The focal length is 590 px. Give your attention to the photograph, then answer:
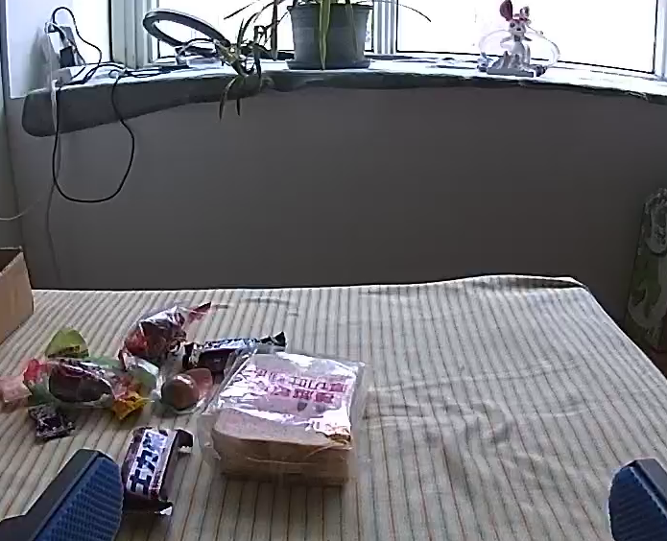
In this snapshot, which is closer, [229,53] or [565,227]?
[229,53]

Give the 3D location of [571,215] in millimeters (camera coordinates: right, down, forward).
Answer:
(396, -95, 933)

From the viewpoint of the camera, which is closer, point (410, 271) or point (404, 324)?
point (404, 324)

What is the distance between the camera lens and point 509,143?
0.895 metres

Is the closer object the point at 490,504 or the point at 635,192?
the point at 490,504

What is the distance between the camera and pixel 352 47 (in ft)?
3.000

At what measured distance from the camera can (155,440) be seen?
0.333m

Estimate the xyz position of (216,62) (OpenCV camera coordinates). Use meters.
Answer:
(-0.292, -0.514, 1.390)

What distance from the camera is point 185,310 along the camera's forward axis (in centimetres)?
47.0

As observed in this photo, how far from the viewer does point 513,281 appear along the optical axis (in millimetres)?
572

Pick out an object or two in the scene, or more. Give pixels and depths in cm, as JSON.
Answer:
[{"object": "striped cloth", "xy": [454, 453], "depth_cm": 34.5}, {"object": "plant", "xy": [323, 21], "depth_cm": 85.9}]

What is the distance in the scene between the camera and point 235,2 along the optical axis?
1.519 metres

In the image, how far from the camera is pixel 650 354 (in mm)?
896

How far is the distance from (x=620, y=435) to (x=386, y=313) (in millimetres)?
239

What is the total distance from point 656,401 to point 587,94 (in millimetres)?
638

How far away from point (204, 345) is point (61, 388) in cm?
12.1

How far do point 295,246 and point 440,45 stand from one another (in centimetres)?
88.3

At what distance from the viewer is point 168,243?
956 mm
